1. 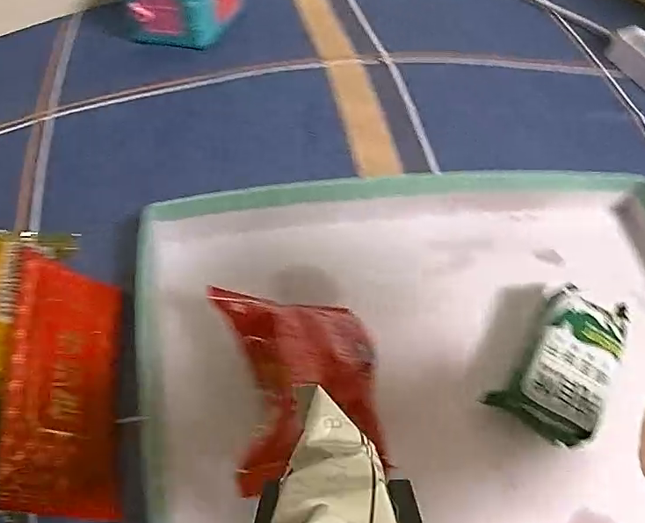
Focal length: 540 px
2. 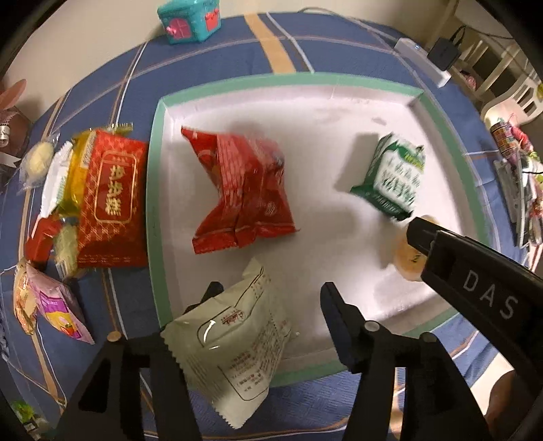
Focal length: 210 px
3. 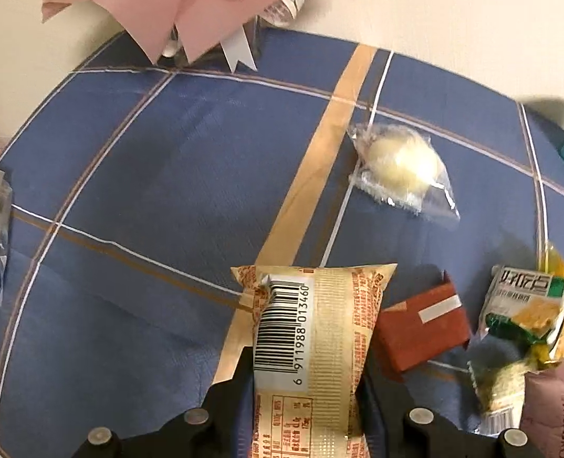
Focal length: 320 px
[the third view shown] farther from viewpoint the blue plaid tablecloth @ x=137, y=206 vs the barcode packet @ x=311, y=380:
blue plaid tablecloth
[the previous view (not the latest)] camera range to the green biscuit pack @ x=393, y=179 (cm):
13.0
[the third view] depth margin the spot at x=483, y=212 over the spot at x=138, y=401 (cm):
7.2
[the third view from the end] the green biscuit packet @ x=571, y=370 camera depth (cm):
21.7
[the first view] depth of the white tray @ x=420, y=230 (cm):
28.8
